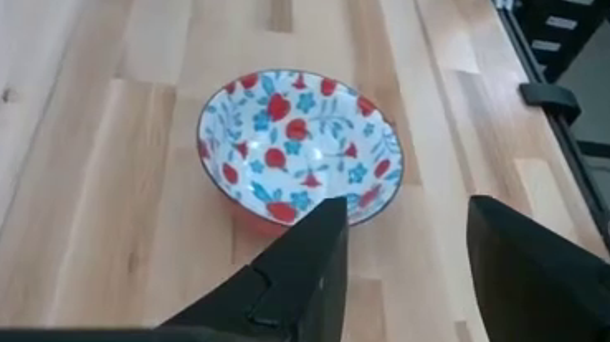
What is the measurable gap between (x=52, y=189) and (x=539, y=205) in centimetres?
33.3

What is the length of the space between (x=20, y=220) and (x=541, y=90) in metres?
0.424

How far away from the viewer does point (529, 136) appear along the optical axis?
445mm

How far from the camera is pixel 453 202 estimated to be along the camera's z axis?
0.381m

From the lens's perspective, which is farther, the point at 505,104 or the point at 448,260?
the point at 505,104

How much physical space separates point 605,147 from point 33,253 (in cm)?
196.0

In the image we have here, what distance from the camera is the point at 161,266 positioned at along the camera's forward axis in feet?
1.018

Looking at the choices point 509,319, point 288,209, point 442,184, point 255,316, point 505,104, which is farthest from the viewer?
point 505,104

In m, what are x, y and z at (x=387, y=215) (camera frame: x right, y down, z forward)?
(0.057, 0.030, 0.363)

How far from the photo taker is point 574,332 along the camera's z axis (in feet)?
0.208

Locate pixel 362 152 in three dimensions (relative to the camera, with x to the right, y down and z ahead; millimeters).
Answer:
(39, -12, 349)

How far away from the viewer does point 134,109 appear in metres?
0.374

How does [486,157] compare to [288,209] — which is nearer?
[288,209]

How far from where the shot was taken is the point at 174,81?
15.64 inches

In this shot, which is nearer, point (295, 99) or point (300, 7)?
point (295, 99)

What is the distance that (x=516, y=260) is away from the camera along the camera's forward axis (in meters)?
0.079

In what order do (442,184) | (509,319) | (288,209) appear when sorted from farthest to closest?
(442,184) → (288,209) → (509,319)

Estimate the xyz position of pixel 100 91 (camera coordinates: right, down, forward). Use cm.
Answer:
(-13.8, -5.5, 37.7)

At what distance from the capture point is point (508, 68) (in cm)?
50.1

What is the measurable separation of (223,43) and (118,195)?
0.532 feet

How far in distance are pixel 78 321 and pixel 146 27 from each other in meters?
0.236

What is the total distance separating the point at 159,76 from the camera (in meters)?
0.397

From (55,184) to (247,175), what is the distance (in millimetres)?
109
